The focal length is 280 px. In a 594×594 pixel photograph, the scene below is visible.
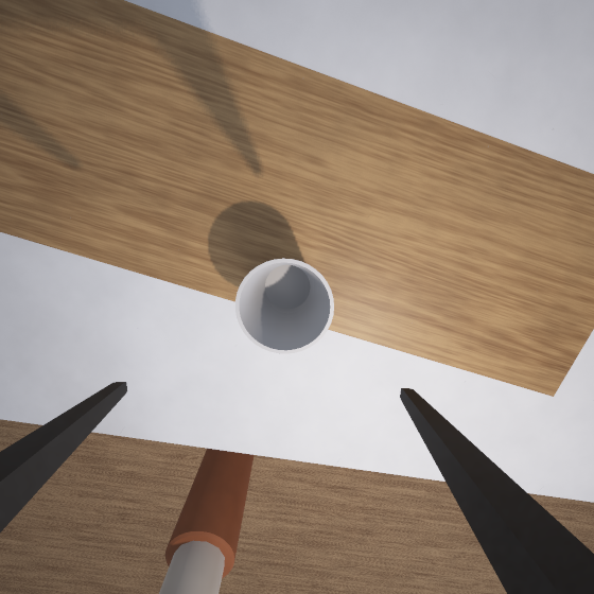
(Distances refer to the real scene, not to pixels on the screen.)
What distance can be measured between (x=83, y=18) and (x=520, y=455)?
64.6 cm

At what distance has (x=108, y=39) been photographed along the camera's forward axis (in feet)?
0.795

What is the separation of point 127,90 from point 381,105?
0.231 meters

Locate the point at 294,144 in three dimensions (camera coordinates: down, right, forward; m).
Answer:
(-0.144, -0.003, 0.263)

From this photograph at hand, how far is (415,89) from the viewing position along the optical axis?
0.830 feet

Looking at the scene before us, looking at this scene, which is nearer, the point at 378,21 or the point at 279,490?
the point at 378,21

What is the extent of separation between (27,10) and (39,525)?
1743 mm

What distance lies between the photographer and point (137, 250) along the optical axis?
0.935ft

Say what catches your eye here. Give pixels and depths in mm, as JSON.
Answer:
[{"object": "cup", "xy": [284, 306], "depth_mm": 295}]

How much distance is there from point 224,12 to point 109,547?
1.798 m

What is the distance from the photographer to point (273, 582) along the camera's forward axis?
1.250 meters

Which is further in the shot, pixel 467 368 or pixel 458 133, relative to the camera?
pixel 467 368

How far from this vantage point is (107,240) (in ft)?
0.926

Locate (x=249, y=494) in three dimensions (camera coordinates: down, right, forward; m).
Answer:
(0.808, -0.193, 1.134)

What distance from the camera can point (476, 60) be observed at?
248 millimetres

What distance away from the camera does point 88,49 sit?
0.800 feet

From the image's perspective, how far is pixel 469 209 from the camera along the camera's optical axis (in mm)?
277

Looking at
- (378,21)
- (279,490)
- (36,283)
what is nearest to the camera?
(378,21)
